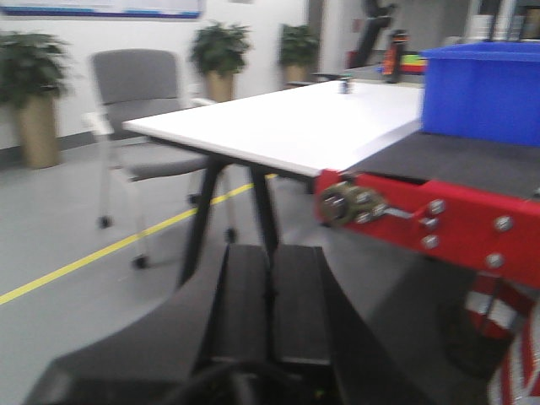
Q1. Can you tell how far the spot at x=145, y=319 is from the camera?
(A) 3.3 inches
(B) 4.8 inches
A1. A

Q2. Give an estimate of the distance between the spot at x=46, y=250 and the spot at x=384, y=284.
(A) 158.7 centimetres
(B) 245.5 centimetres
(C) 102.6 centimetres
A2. A

